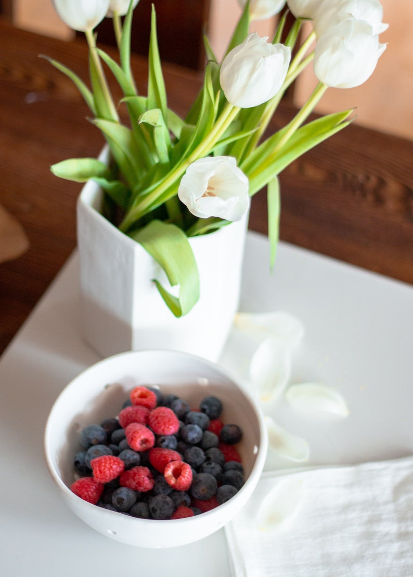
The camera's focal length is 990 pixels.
In this image, is the green tulip leaf located at (172, 263) narrower than 5 centimeters?

yes

In this image, is the pile of berries narrower than 27 centimeters?

yes

In this image, is the white tulip located at (254, 71) narrower than 8.8 centimeters?

yes

In this image, is the red raspberry located at (137, 479) narrower than 4 centimeters?

yes

